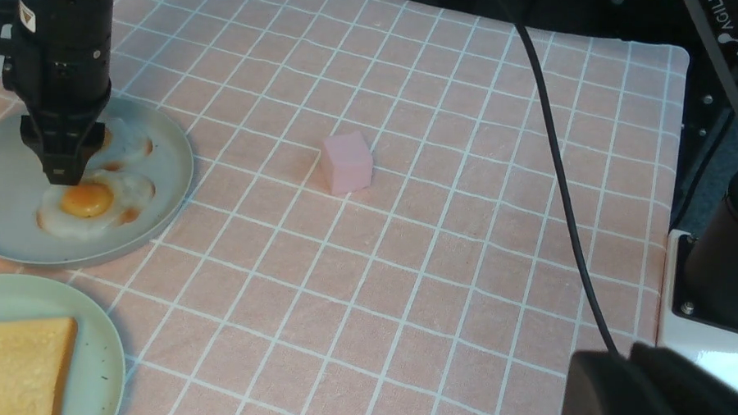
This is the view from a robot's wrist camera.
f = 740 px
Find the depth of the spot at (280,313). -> approximately 55 centimetres
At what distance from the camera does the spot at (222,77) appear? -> approximately 75 centimetres
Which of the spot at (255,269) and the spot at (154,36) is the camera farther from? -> the spot at (154,36)
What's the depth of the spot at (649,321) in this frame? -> approximately 58 centimetres
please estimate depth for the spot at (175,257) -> approximately 58 centimetres
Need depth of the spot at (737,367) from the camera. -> approximately 52 centimetres
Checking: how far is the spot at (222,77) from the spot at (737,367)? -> approximately 52 centimetres
